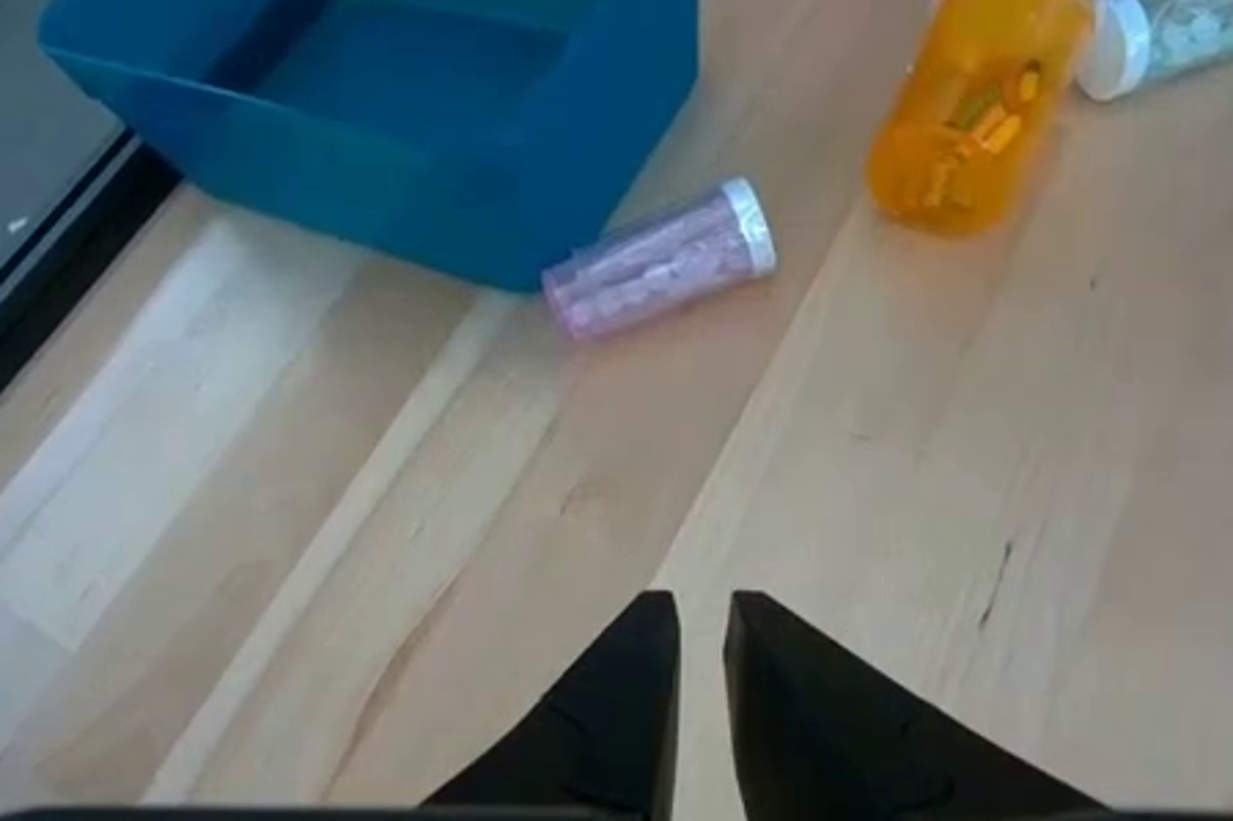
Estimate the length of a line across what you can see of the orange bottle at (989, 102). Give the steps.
True size ~ 3.8 cm
Edge pixels: (915, 68), (1045, 128)
Size in the image = sqrt((1045 - 915)**2 + (128 - 68)**2) = 143 px
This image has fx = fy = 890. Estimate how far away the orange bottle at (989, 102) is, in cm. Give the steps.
Depth = focal length * true size / size in the image = 890 * 3.8 / 143 = 23.7 cm
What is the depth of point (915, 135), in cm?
23.6
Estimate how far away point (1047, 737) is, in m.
0.19
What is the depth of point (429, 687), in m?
0.22
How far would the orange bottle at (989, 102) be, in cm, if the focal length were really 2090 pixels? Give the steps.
Depth = focal length * true size / size in the image = 2090 * 3.8 / 143 = 55.5 cm
